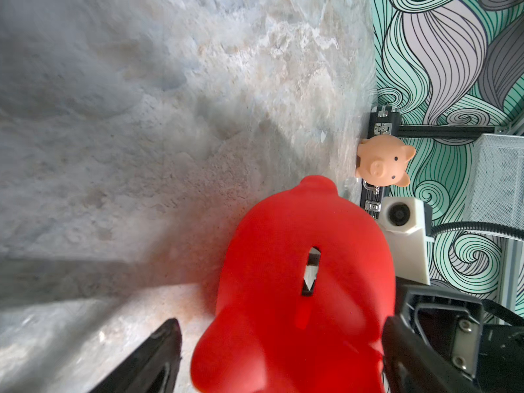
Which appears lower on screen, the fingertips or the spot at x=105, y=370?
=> The spot at x=105, y=370.
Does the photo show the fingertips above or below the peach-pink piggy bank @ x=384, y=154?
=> Below.
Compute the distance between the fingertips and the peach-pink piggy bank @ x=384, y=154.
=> 44.1 centimetres.
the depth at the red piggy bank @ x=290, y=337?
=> 9.3 centimetres.
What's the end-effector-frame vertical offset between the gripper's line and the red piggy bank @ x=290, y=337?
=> 0.2 centimetres down.
